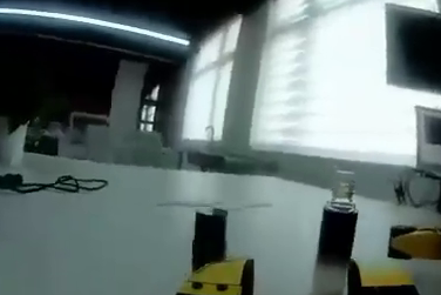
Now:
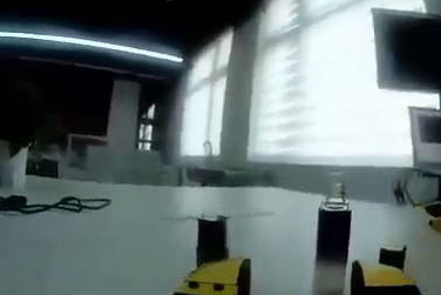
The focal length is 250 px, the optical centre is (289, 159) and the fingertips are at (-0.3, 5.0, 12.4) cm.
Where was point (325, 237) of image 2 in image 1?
[327, 238]
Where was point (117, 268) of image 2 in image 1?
[110, 255]
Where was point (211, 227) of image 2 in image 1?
[210, 222]
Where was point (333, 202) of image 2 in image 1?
[339, 202]
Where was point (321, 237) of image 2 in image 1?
[324, 238]
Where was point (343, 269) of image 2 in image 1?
[344, 271]
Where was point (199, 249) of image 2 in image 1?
[196, 242]
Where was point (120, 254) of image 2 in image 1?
[113, 240]
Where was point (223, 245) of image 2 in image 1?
[223, 240]
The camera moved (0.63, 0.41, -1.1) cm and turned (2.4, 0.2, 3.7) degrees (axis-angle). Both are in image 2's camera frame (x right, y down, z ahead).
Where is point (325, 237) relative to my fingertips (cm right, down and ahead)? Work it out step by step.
In image 1: (327, 238)
Lens distortion: too large to triangulate
Depth ≈ 21.7 cm
Right of the camera ≈ 3.2 cm
Down from the camera ≈ 7.1 cm
From the fingertips = (right, down, depth) - fingertips = (3.2, 7.1, 21.7) - (-0.3, 5.0, 12.4) = (3.5, 2.1, 9.3) cm
Would the fingertips close on that exact spot? no
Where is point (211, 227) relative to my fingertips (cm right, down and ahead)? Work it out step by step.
In image 1: (210, 222)
Lens distortion: small
With the camera's turn undone = (210, 222) rotated by (-2.4, -0.2, -3.7) degrees = (213, 238)
Disparity in y = 238 - 227 = 11 px
Pixels from centre = 238 - 159 = 79 px
Depth = (focal length × move down - pixels from centre × move ahead) / disparity = (250 × 0.41 - 79 × (-1.1)) / 11 = (102.5 - (-86.9)) / 11 = 189.4 / 11 = 17.2 cm
Right of the camera ≈ -5.7 cm
Down from the camera ≈ 5.0 cm
From the fingertips = (right, down, depth) - fingertips = (-5.7, 5.0, 17.2) - (-0.3, 5.0, 12.4) = (-5.4, 0.0, 4.8) cm
Would the fingertips close on that exact spot? no
